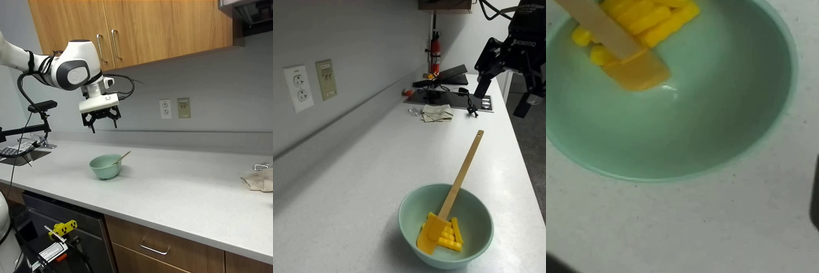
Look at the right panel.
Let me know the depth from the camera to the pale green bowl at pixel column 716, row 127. 18.0 inches.
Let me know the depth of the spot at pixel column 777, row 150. 21.6 inches.
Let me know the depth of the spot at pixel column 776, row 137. 21.2 inches.
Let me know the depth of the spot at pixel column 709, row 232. 24.4 inches.
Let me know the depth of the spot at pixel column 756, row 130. 17.1 inches.
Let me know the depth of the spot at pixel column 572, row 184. 21.7 inches.
